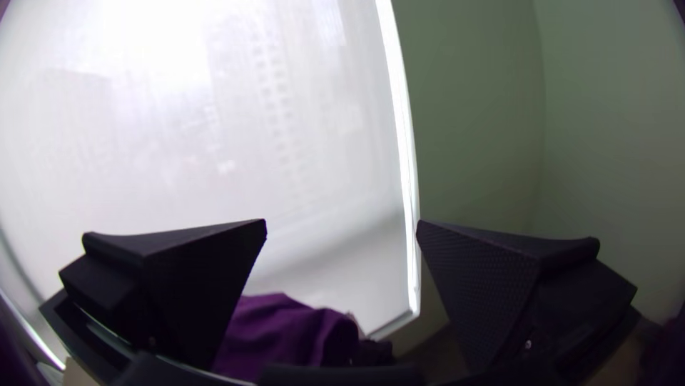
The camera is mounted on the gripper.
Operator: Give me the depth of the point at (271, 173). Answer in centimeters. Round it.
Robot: 47 cm
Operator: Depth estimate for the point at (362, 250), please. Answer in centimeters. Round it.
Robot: 62 cm
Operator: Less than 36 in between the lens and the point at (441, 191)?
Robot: yes
